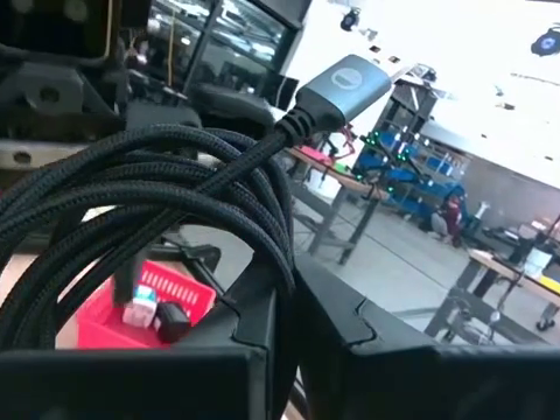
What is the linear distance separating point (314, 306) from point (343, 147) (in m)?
3.723

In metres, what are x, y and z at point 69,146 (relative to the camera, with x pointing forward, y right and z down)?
(0.139, -0.081, -0.024)

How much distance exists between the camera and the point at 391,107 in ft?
14.804

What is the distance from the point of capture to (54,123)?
13.5cm

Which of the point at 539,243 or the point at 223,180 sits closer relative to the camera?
the point at 223,180

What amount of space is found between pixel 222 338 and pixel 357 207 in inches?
145.23

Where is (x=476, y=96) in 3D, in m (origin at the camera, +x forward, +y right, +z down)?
(4.575, 2.288, -1.330)

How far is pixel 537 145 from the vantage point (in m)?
4.380

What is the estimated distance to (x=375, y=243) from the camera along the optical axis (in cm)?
442.9

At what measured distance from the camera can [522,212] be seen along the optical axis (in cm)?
443.6

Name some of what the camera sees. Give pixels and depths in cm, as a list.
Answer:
- coil (273,252): 9.0 cm

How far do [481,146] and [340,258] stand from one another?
239.8 cm

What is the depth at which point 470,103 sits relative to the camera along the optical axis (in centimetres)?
462.6

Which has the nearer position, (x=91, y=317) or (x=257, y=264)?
(x=257, y=264)

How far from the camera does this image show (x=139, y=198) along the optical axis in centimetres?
8.4

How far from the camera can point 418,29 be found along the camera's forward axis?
445.0cm

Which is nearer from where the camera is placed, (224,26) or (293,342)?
(293,342)

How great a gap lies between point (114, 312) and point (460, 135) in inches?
197.35
